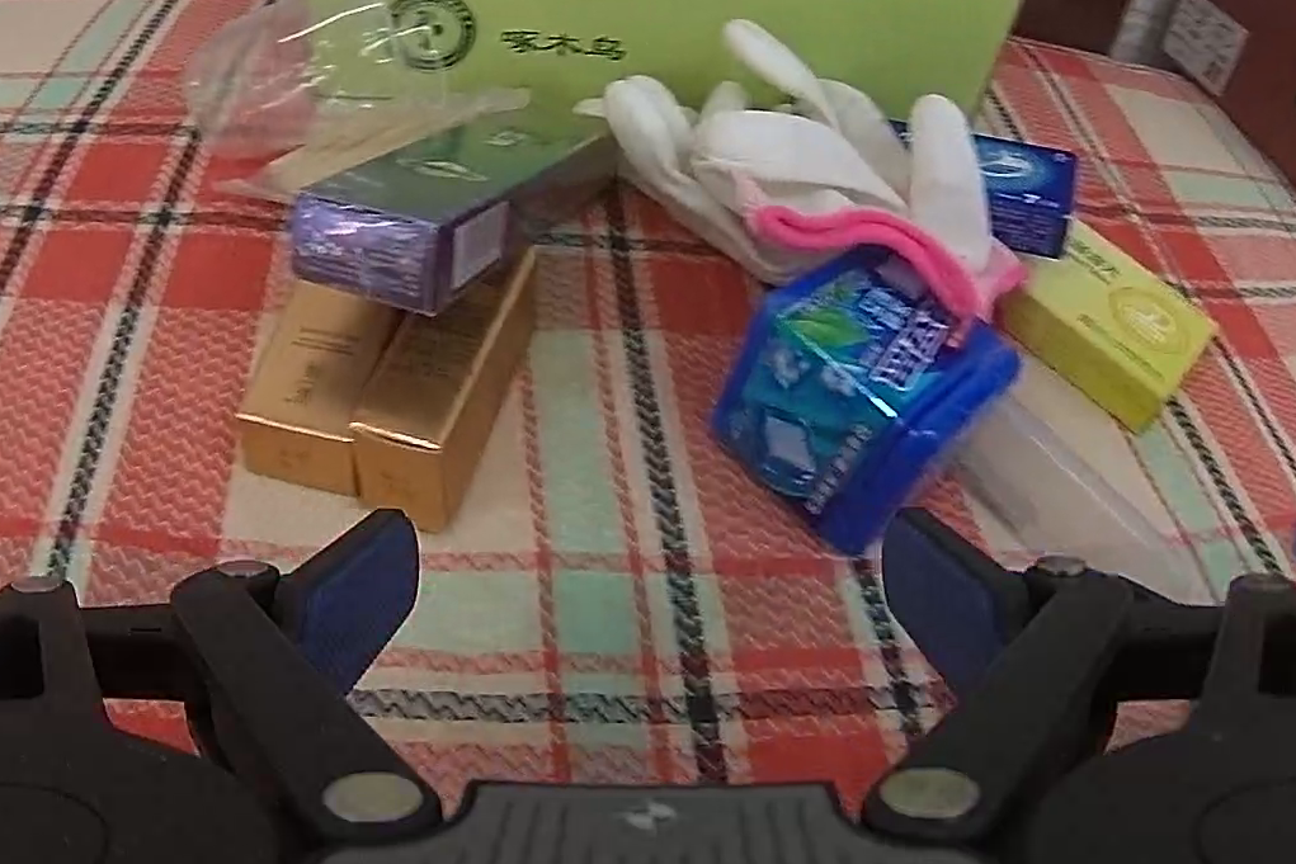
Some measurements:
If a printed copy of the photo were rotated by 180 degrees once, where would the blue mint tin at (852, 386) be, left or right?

left

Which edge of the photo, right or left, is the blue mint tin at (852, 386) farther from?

left

